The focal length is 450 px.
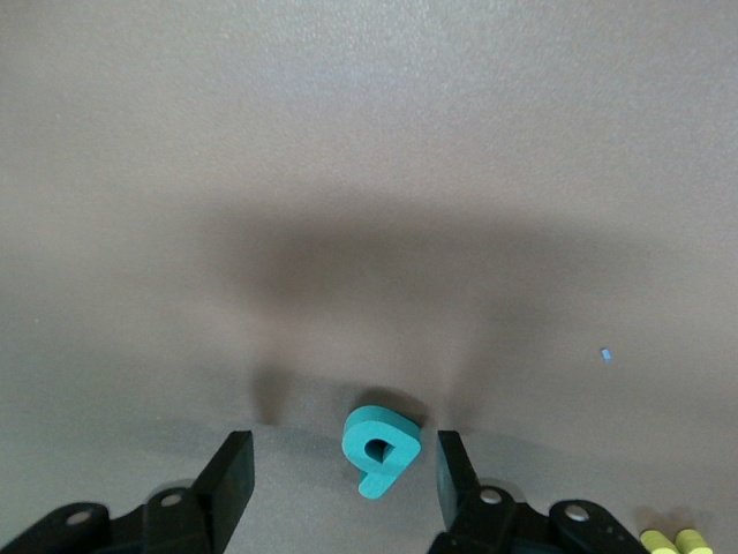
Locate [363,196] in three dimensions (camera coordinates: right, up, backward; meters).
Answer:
(-0.003, 0.025, -0.132)

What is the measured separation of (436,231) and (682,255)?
75 millimetres

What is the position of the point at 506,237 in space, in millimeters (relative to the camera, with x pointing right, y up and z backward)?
(41, 14, -135)

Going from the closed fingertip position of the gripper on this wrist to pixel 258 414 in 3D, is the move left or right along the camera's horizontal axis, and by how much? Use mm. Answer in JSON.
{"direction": "left", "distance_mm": 30}

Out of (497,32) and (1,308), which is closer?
(497,32)

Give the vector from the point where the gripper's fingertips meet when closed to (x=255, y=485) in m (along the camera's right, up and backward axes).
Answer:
(-0.034, -0.015, -0.006)

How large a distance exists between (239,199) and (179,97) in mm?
32

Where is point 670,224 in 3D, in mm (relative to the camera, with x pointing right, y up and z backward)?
(89, 17, -132)

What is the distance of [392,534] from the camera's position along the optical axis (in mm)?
176

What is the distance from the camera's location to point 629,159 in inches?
4.97

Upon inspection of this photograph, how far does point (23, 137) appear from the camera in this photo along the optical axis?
0.130 m

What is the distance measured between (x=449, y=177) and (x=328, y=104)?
0.040m

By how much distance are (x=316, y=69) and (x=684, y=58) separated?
0.098 meters

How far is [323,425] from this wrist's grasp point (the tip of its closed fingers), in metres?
0.014

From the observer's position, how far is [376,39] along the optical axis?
0.119m

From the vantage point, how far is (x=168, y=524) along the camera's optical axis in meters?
0.101

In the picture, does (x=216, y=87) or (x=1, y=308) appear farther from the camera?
(x=1, y=308)

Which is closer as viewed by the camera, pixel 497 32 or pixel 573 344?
pixel 497 32

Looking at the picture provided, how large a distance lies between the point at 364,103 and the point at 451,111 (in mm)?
24

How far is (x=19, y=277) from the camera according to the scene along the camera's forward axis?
144 mm

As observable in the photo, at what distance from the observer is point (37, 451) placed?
168 mm

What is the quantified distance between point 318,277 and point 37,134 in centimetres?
9.2

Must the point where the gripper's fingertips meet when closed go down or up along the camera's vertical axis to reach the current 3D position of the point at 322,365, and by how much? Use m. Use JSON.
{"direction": "up", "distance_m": 0.034}

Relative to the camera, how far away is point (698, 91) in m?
0.120

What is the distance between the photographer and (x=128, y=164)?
5.18 inches
